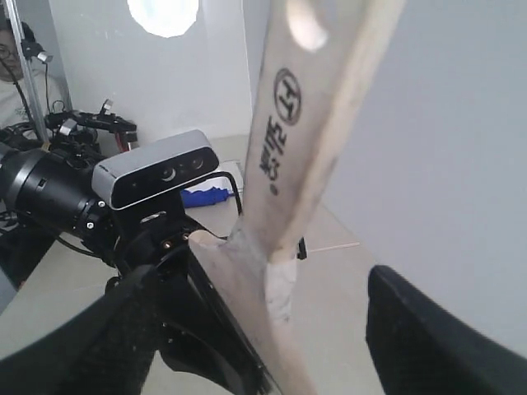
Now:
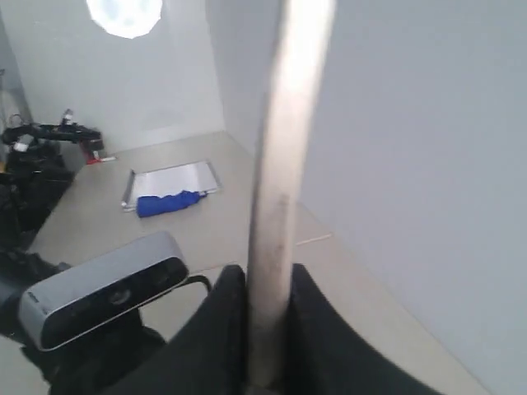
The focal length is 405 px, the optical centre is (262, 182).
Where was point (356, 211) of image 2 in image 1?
[388, 219]
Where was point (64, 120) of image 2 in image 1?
[103, 110]
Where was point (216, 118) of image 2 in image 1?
[248, 119]
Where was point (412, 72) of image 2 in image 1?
[460, 82]
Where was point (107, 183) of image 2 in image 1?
hidden
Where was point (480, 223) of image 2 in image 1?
[520, 236]
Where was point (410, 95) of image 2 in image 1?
[456, 105]
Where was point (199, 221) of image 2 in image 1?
[227, 217]
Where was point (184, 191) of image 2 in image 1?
[213, 187]
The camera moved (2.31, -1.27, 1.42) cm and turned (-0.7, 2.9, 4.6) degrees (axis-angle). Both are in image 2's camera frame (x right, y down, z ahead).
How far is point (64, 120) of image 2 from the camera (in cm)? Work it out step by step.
In image 1: (103, 110)
Lens distortion: small
With the camera's turn undone = (103, 110) rotated by (0.7, -2.9, -4.6) degrees = (73, 117)
Disparity in x = 73 − 64 = 9 px, too small to triangulate
Estimated depth ≈ 164.0 cm
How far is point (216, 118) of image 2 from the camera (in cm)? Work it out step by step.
In image 1: (248, 119)
Lens distortion: small
With the camera's turn undone = (248, 119) rotated by (0.7, -2.9, -4.6) degrees = (222, 116)
Disparity in x = 222 − 216 = 6 px, too small to triangulate
Estimated depth ≈ 194.8 cm
